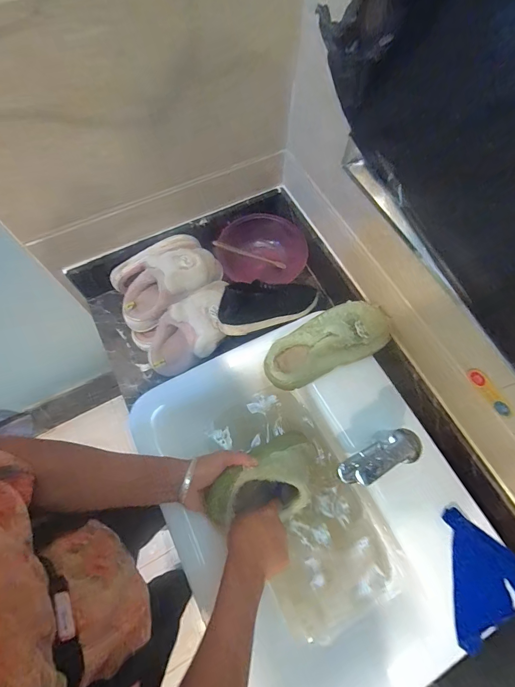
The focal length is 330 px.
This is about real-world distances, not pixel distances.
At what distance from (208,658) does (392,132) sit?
0.583 meters

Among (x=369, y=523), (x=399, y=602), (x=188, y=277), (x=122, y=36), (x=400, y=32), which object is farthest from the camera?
(x=188, y=277)

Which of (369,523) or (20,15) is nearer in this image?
(20,15)

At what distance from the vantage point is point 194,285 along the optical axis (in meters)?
0.636

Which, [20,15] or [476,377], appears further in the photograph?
[476,377]

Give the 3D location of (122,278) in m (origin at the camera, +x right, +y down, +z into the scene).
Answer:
(-0.279, -0.134, 0.687)

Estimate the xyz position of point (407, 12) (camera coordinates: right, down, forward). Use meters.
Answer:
(0.146, -0.322, 0.324)

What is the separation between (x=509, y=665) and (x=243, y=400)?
1.699ft

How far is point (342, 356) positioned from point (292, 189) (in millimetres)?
424

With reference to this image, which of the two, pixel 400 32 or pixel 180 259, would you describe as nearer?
pixel 400 32

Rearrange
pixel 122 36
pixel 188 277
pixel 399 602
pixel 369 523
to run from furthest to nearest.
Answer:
pixel 188 277
pixel 369 523
pixel 399 602
pixel 122 36

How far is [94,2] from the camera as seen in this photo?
383 mm

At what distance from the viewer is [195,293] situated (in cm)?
63.2

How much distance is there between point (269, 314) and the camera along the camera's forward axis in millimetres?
593

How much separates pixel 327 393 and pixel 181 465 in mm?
278

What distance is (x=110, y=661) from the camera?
0.313 m

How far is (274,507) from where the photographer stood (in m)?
0.470

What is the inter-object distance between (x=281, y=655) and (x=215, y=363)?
0.447 metres

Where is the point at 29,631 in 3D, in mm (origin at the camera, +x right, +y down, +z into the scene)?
(-150, 189, 219)

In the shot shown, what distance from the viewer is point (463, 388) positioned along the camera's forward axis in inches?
20.02

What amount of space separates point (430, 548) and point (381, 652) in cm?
15.2

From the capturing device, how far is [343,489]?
1.905 feet

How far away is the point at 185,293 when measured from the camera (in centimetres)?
63.3
